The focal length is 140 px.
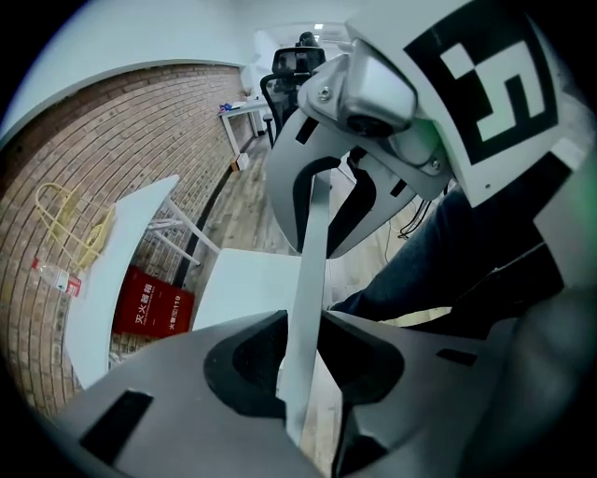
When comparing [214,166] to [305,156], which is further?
[214,166]

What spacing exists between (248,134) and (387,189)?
3.06 meters

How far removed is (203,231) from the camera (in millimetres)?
1229

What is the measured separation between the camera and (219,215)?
4.350 ft

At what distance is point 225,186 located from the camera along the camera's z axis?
5.232 ft

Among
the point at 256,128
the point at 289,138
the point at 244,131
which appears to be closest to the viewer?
the point at 289,138

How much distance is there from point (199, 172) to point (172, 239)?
2.384ft

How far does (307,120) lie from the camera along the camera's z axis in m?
0.08

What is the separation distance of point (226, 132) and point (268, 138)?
1.10m

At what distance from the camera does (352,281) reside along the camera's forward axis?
899 mm

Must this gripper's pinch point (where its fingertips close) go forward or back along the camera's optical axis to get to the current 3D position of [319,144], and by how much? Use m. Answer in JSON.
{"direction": "back", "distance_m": 0.024}

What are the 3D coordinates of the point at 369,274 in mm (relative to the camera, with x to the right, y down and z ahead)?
(486, 224, 910)

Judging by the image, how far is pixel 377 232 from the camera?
1078 millimetres

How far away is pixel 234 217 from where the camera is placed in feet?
4.25

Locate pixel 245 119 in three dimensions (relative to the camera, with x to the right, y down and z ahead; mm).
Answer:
(-983, -2256, 1986)

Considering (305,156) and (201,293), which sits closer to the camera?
(305,156)

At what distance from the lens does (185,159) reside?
942 millimetres

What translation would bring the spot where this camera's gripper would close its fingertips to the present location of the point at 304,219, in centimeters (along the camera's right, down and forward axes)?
(-0.4, -7.4, 1.6)

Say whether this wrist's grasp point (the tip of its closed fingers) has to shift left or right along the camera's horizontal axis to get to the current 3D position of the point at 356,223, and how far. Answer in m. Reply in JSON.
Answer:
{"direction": "right", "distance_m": 0.042}

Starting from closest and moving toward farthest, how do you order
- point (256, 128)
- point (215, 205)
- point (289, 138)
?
point (289, 138)
point (215, 205)
point (256, 128)

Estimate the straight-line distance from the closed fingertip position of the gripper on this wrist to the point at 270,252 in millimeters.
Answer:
995

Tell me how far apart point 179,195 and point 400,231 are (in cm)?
191.2

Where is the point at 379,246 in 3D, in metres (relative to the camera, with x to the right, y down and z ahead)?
(0.619, 0.025, 1.017)

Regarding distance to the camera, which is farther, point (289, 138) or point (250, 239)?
point (250, 239)

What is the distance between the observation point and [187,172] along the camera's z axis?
990 mm

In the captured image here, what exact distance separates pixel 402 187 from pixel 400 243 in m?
1.18

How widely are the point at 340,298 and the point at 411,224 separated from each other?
961mm
